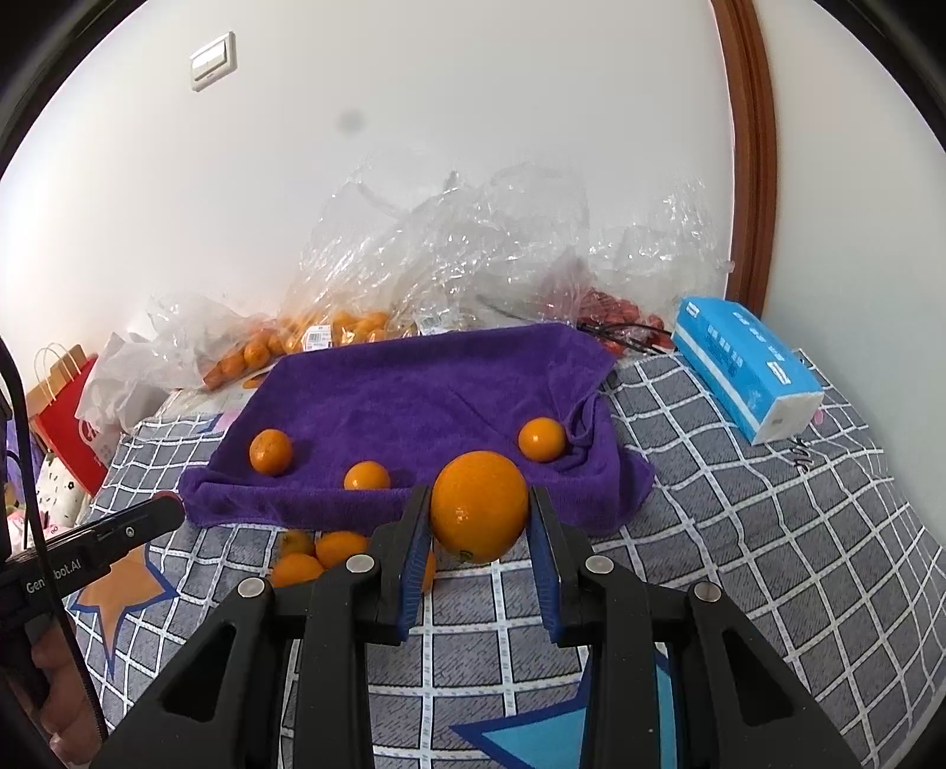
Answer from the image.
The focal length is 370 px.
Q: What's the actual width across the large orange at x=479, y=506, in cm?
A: My estimate is 2.9 cm.
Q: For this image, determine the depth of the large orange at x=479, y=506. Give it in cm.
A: The camera is 10.2 cm from the large orange at x=479, y=506.
